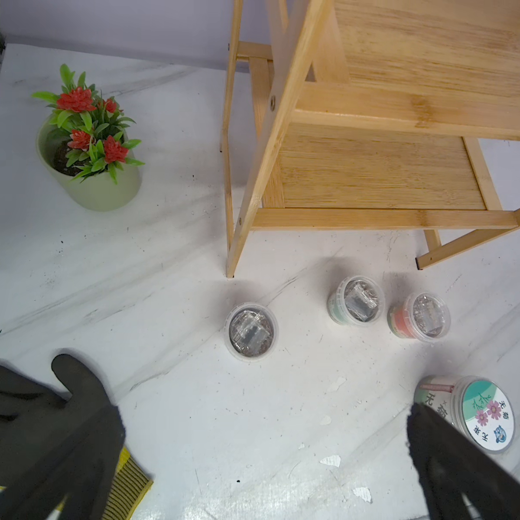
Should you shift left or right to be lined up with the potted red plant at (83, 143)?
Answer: left
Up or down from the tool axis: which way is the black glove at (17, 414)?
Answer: down
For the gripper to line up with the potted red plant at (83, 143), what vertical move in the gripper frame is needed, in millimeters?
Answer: up 45
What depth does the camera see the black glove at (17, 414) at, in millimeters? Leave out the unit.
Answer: 325
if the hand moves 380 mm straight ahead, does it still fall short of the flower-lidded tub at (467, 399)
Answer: Nope.
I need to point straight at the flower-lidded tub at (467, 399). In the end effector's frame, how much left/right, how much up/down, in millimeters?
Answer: right 255, down 234
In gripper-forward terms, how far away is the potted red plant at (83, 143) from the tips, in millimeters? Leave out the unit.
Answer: 290
